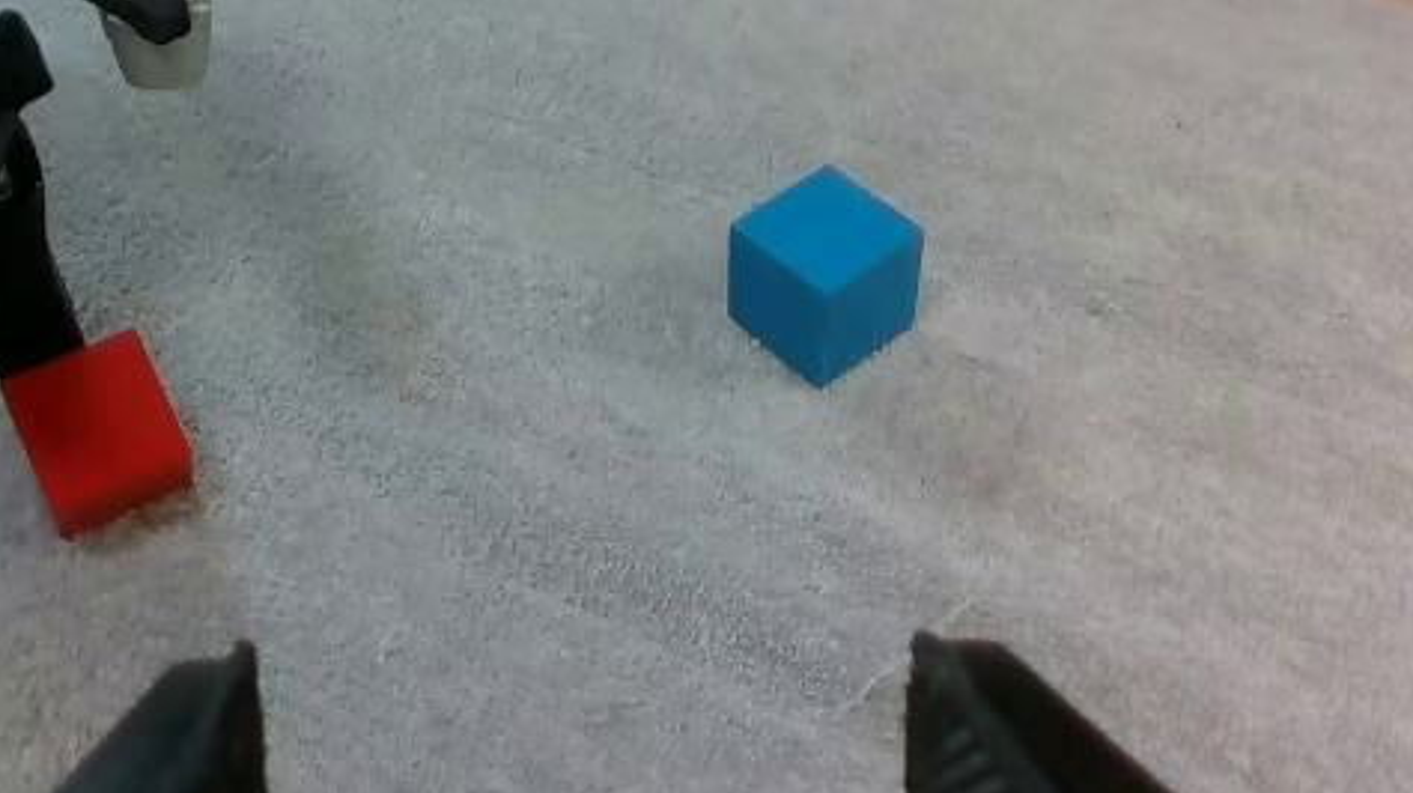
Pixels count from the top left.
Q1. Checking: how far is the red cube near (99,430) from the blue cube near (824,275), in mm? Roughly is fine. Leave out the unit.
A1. 208

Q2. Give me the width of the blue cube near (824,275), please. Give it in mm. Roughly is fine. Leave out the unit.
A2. 57

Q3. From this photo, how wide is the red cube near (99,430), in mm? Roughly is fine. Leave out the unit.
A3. 41

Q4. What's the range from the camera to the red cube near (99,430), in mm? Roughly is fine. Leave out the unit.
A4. 505

